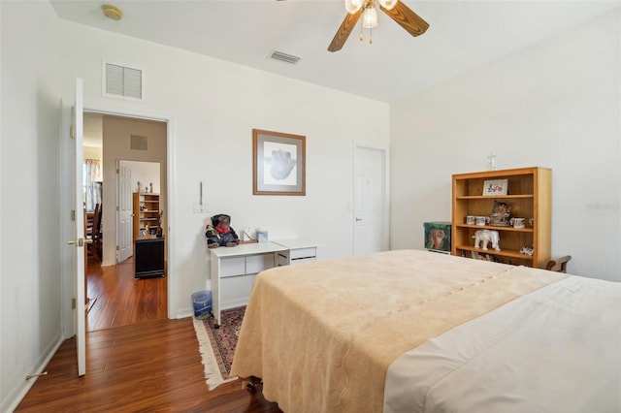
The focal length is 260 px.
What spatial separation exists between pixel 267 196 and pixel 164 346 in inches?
70.7

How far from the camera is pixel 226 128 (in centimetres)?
296

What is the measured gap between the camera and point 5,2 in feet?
4.83

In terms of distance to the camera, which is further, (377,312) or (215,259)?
(215,259)

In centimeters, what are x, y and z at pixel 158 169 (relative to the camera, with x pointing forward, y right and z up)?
(671, -390, 96)

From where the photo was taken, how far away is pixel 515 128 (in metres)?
2.79

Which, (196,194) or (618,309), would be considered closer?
(618,309)

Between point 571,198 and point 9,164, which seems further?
point 571,198

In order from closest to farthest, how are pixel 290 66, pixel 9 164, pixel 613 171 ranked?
pixel 9 164 < pixel 613 171 < pixel 290 66

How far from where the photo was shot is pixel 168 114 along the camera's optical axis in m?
2.65

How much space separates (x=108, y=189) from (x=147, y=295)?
256 cm

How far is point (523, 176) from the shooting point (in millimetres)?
2684

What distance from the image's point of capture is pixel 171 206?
267 cm

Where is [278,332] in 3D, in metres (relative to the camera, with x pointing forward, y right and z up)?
(1.21, -0.15, -0.58)

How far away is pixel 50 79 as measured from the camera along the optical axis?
6.82ft

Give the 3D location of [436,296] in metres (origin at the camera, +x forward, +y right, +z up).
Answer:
(1.17, 0.56, -0.40)

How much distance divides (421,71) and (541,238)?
223 centimetres

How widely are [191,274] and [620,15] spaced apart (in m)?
4.48

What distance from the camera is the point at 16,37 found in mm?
1592

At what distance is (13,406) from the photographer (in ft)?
4.87

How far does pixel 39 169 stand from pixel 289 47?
2353 millimetres

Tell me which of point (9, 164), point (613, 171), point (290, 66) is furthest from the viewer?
point (290, 66)

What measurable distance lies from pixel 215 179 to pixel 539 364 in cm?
287
